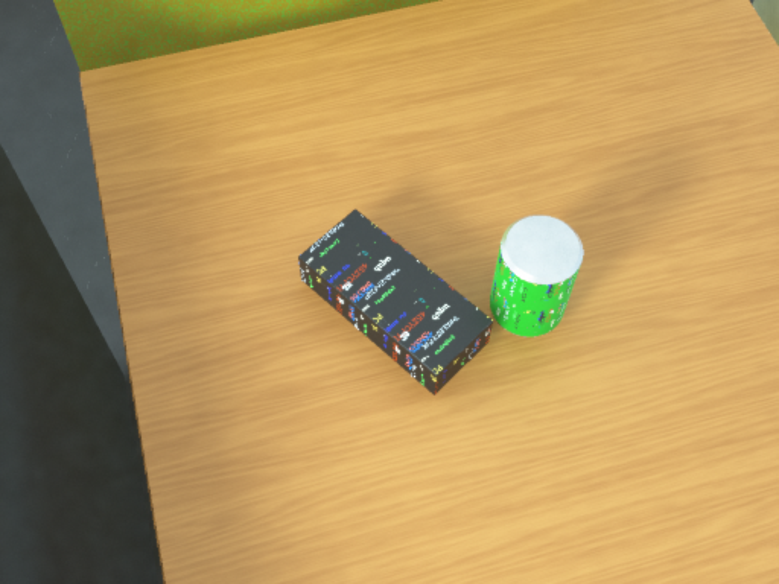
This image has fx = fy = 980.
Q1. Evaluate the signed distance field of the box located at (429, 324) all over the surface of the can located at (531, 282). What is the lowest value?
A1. 0.020 m.

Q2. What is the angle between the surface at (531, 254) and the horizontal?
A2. 0°.

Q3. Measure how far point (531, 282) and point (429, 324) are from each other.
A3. 0.106 m.

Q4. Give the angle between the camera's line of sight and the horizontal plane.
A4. 60°.

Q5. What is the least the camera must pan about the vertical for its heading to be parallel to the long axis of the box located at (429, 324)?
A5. 47°.

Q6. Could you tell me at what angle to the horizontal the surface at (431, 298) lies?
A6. 0°.

